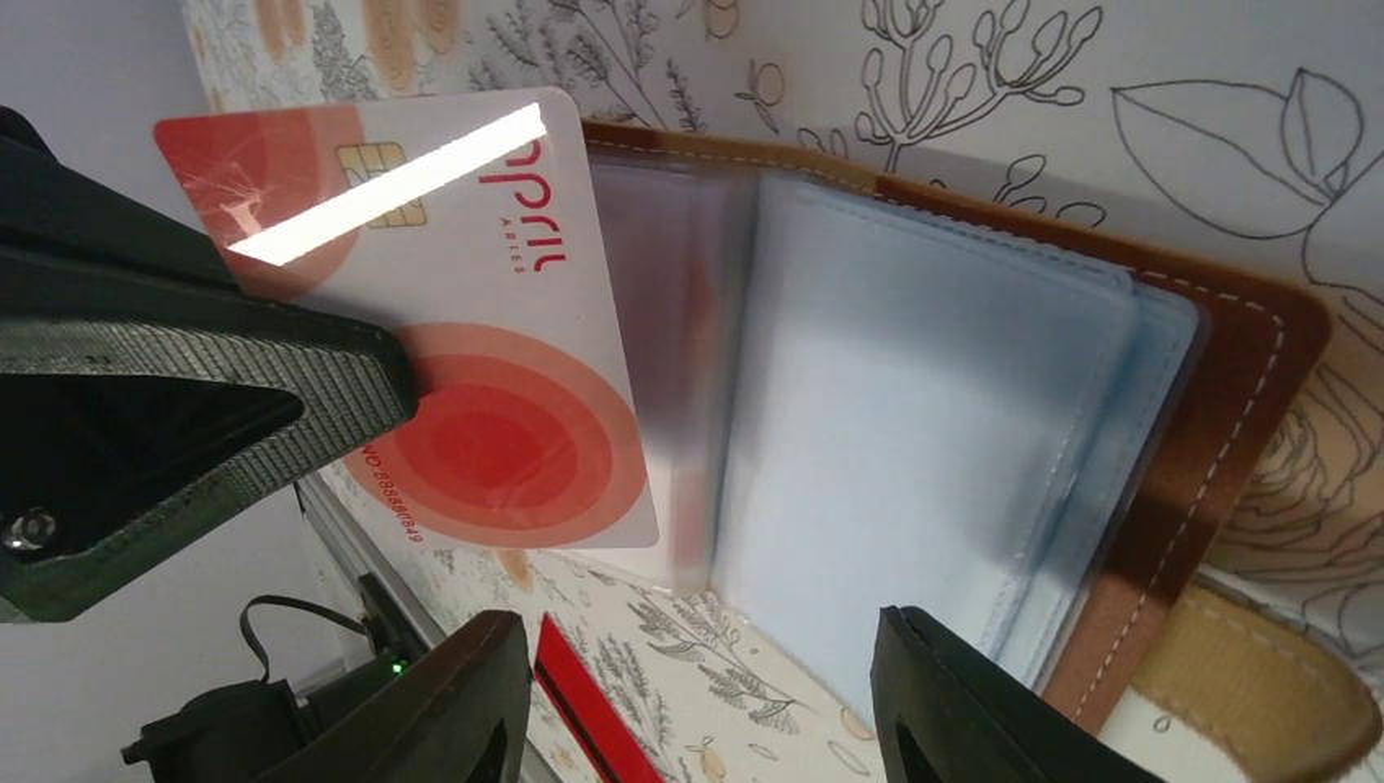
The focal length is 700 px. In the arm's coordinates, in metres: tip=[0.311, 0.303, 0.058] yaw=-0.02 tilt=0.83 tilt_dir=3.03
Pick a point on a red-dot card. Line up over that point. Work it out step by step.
Red-dot card: pixel (395, 212)
Going straight down, the gripper lands at: (878, 540)
Offset right in the picture ≈ -0.037 m
Offset up in the picture ≈ 0.057 m
Picture right, in the arm's axes = (cos(yaw), sin(yaw)) = (cos(-0.02), sin(-0.02)) = (1.000, -0.020)
Picture up, in the arm's axes = (-sin(yaw), cos(yaw)) = (0.020, 1.000)
Move = offset right * picture right + offset up * picture up = -0.037 * (1.000, -0.020) + 0.057 * (0.020, 1.000) = (-0.036, 0.058) m
Target = tip + move = (0.311, 0.303) + (-0.036, 0.058) = (0.275, 0.361) m
Length of the move = sqrt((-0.036)^2 + 0.058^2) = 0.068 m
Already lined up (within 0.02 m)? 0.068 >= 0.02, so no
